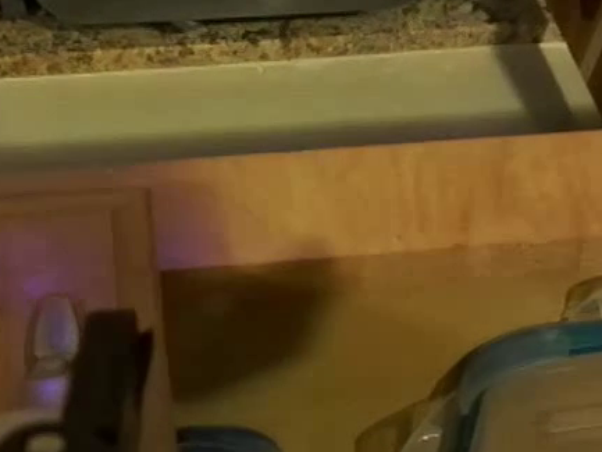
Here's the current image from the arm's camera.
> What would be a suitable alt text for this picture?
A dim view of wooden kitchen cabinetry below a speckled countertop, with a clear, blue-edged container at the lower right.
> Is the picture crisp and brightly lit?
No, it's dim and a bit blurry.
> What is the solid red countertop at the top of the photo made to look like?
It isn't solid red; it's speckled brown and tan, like granite.
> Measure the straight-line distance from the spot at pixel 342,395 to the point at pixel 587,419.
9.4cm
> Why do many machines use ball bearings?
They reduce friction between moving parts so that shafts and wheels turn smoothly.
